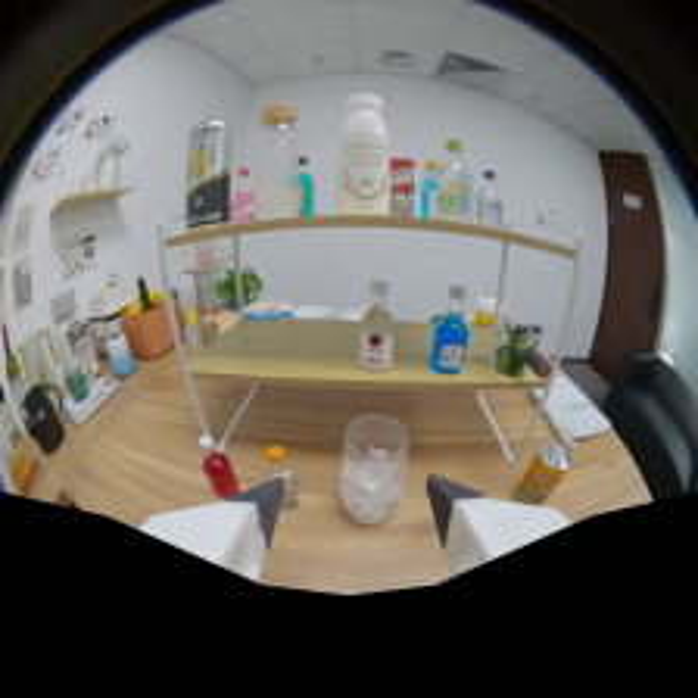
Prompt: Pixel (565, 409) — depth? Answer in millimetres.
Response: 425 mm or so.

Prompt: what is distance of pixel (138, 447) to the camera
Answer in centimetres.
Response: The depth is 35.8 cm.

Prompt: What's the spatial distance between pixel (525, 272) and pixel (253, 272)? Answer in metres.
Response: Just about 2.092 m.

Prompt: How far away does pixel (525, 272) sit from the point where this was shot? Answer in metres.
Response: It's about 1.889 m away.

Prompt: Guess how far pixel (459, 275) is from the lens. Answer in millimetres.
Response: It's about 1968 mm away.

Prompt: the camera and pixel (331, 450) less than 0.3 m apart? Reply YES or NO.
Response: NO.

